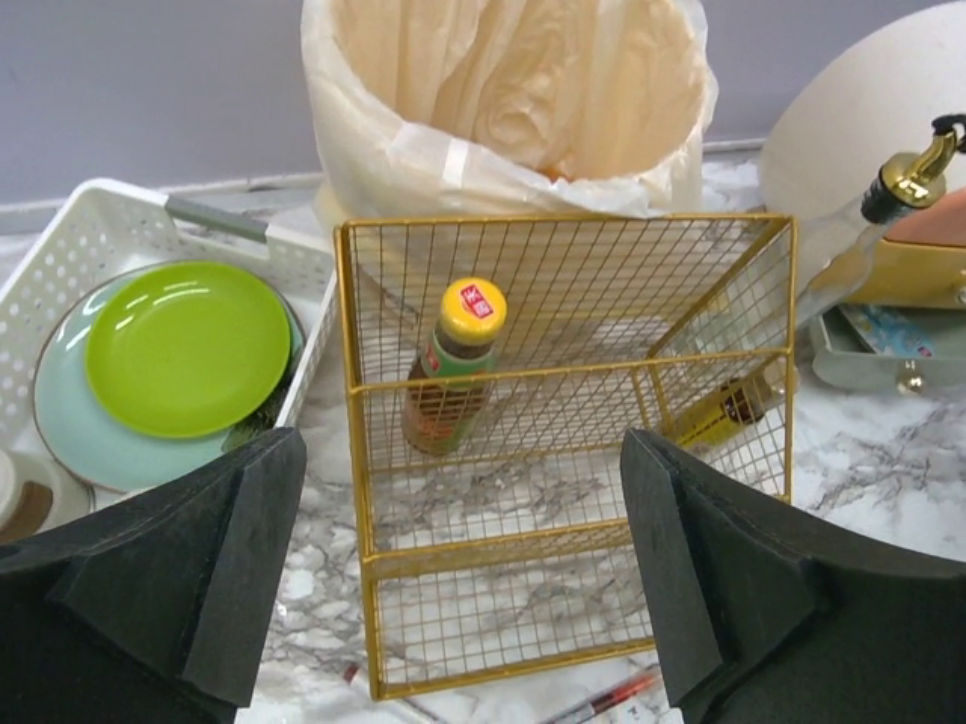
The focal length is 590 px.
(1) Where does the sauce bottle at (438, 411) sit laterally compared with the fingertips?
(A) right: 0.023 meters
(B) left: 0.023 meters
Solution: (B)
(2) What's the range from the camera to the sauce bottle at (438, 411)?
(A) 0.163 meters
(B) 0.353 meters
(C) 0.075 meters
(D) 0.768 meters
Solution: (B)
